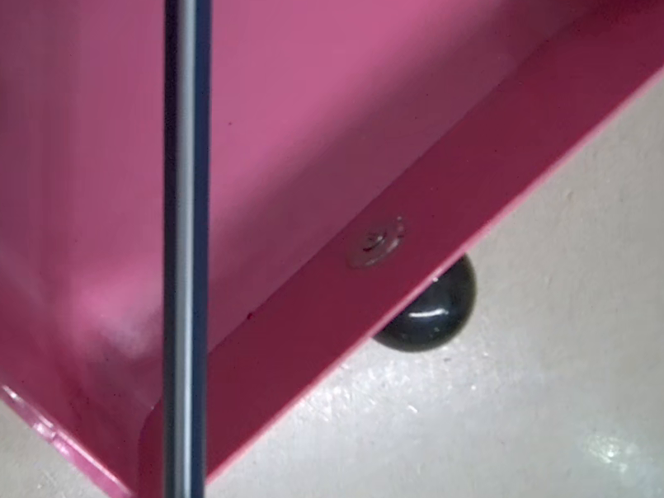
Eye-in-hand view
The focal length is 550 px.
Input: If I'm looking through this camera, how far away is the surface at column 574, row 34?
(1) 16.4 cm (2) 5.3 cm (3) 9.3 cm (4) 3.0 cm
Output: (1) 16.4 cm
Input: Checking: how far is the surface at column 195, row 21 from my camera right now?
(1) 50.7 cm (2) 14.1 cm (3) 26.7 cm (4) 7.4 cm
Output: (4) 7.4 cm
Input: How far apart, point to point, are the surface at column 529, row 208 and the surface at column 190, row 293?
(1) 12.7 cm (2) 6.8 cm (3) 23.8 cm (4) 44.3 cm
Output: (1) 12.7 cm
Input: The surface at column 574, row 34 from the surface at column 380, row 215, distance?
(1) 13.4 cm (2) 6.6 cm
Output: (2) 6.6 cm
Input: Say the depth of the surface at column 403, row 5.
(1) 8.6 cm (2) 15.5 cm
Output: (2) 15.5 cm
